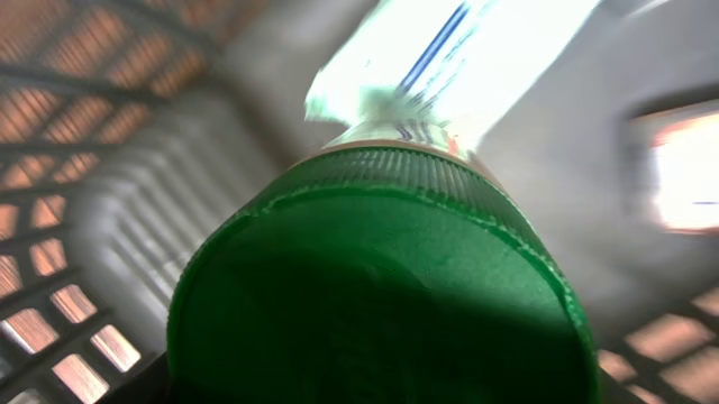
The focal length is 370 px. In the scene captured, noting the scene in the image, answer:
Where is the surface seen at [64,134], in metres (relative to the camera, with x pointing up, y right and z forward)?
(0.027, -0.116, 0.142)

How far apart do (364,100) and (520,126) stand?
0.078 meters

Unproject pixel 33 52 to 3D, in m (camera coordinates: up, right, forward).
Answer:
(0.042, -0.091, 0.101)

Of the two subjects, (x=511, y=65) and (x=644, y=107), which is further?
(x=644, y=107)

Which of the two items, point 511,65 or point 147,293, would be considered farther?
point 147,293

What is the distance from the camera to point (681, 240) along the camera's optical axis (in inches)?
7.01

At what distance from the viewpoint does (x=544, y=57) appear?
146 millimetres

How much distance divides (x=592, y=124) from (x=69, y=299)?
0.273 m

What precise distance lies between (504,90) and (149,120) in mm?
162

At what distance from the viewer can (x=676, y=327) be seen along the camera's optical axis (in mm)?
173

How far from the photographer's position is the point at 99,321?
0.630 feet

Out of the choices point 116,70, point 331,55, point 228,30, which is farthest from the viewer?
point 331,55

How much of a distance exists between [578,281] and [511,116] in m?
0.093

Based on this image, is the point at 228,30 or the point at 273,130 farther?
the point at 273,130

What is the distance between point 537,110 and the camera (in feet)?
0.562

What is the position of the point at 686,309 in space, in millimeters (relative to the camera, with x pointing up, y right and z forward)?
(-52, 158, 175)

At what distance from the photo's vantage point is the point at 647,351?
0.173m

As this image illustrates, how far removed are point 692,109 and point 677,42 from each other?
31 mm

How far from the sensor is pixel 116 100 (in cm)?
14.4

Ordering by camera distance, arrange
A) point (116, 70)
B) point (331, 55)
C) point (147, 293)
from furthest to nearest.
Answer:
point (147, 293), point (331, 55), point (116, 70)

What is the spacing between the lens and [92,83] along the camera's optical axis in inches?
4.99

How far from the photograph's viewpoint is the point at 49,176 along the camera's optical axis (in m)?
0.160

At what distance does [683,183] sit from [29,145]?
27.4 cm
